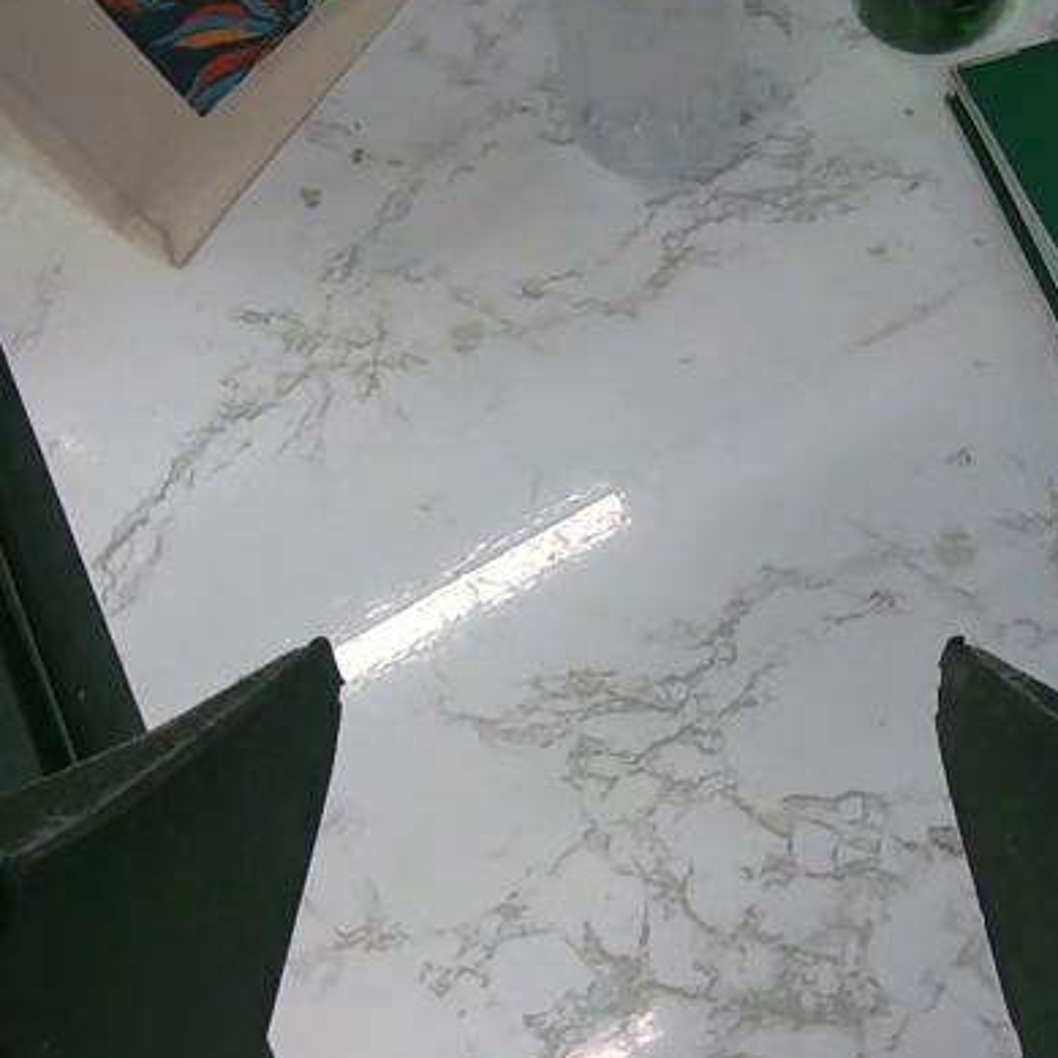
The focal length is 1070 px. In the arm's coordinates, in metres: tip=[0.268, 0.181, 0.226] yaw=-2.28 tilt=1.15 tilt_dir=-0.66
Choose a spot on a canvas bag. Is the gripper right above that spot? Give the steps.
Canvas bag: pixel (142, 53)
Where the gripper would land: (705, 771)
Gap right in the picture ≈ -0.195 m
Gap up in the picture ≈ 0.250 m
Picture right, in the arm's axes = (cos(yaw), sin(yaw)) = (cos(-2.28), sin(-2.28)) = (-0.651, -0.759)
Picture up, in the arm's axes = (-sin(yaw), cos(yaw)) = (0.759, -0.651)
Move = gap right × picture right + gap up × picture up = -0.195 × (-0.651, -0.759) + 0.250 × (0.759, -0.651) = (0.317, -0.015) m
New position = tip + move = (0.268, 0.181) + (0.317, -0.015) = (0.585, 0.166) m
Distance to move = √(0.317² + (-0.015)²) = 0.317 m
Lined up (within 0.02 m)? 0.317 ≥ 0.02, so no
